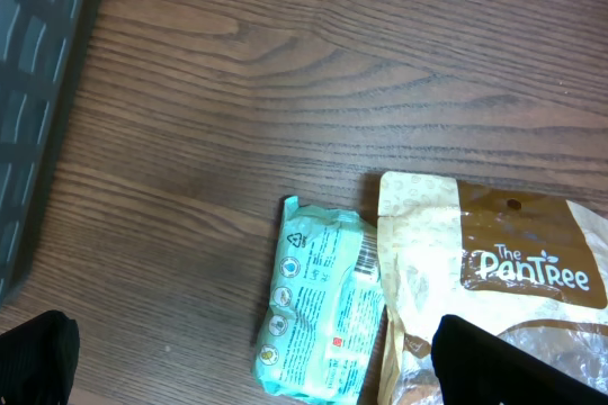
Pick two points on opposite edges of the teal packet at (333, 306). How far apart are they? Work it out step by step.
Physical size ~ 6.8 cm
Opposite edges: (272, 294), (379, 315)
Size in the image = sqrt((379 - 272)**2 + (315 - 294)**2) = 109 px
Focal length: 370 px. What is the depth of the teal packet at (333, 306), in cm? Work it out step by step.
Depth = focal length * physical size / size in the image = 370 * 6.8 / 109 = 23.1 cm
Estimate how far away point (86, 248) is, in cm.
26.2
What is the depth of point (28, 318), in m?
0.269
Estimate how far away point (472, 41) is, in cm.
23.3
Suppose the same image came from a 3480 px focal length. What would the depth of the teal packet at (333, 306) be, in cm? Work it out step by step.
Depth = focal length * physical size / size in the image = 3480 * 6.8 / 109 = 217.1 cm
